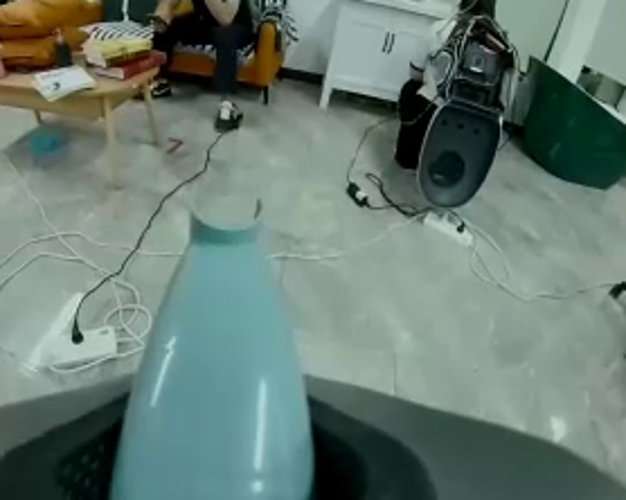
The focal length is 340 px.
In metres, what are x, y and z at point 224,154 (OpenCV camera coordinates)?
(-0.431, -0.474, 1.603)

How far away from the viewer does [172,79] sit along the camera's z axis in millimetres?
2106

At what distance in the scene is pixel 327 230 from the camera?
1.381 meters

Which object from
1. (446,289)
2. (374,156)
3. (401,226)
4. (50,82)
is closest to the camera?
(50,82)

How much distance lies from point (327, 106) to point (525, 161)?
58.43 inches

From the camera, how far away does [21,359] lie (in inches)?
28.30

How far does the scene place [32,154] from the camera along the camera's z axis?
1.273 metres

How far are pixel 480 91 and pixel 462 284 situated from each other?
80.1cm

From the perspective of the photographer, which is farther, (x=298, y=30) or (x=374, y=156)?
(x=298, y=30)

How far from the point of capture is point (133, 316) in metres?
0.923

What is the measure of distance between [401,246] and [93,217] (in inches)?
48.64

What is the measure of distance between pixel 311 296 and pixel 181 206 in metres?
0.632

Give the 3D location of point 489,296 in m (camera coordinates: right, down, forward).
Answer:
(0.690, 0.187, 1.338)

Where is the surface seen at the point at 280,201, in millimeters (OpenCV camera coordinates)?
(-135, -204, 1442)

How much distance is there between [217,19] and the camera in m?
1.525

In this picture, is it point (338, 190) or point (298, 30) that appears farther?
point (298, 30)

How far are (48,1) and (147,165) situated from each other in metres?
0.886

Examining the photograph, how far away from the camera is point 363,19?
1813 mm

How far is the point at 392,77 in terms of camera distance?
205.6 cm

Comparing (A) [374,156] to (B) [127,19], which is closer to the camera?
(A) [374,156]

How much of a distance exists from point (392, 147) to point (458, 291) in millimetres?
1023

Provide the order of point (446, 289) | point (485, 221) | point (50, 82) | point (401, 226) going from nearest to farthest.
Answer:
1. point (50, 82)
2. point (446, 289)
3. point (401, 226)
4. point (485, 221)

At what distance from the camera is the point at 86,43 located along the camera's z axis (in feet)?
3.257
